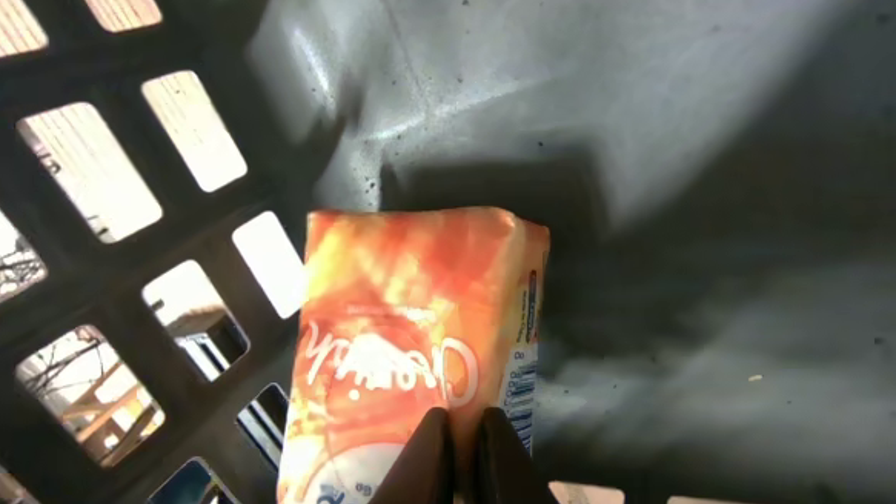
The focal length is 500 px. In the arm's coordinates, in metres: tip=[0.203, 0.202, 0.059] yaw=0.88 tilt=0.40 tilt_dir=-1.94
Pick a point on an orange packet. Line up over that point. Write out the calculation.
Orange packet: pixel (411, 335)
Where the gripper would land: (455, 434)
Error right in the image ≈ -0.010 m
Error up in the image ≈ 0.017 m
Image right, in the arm's axes = (cos(yaw), sin(yaw)) = (cos(0.88), sin(0.88)) = (0.637, 0.771)
Image up, in the arm's axes = (-sin(yaw), cos(yaw)) = (-0.771, 0.637)
Move = error right × image right + error up × image up = -0.010 × (0.637, 0.771) + 0.017 × (-0.771, 0.637) = (-0.019, 0.003) m
New position = tip + move = (0.203, 0.202) + (-0.019, 0.003) = (0.184, 0.205) m
Distance to move = √((-0.019)² + 0.003²) = 0.019 m
Lined up before moving (within 0.02 m)? 0.019 < 0.02, so yes
